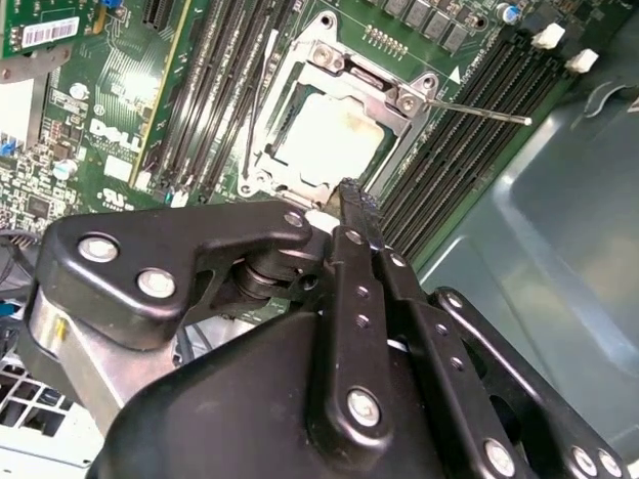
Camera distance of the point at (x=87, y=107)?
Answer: 7.9in
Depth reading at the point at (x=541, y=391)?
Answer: 3.7in
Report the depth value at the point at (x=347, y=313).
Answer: 3.3in
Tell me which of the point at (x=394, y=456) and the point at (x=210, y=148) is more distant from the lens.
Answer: the point at (x=210, y=148)
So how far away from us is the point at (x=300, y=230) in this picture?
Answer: 4.3in
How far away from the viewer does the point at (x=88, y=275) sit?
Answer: 2.5in
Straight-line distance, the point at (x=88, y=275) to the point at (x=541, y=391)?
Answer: 3.9in
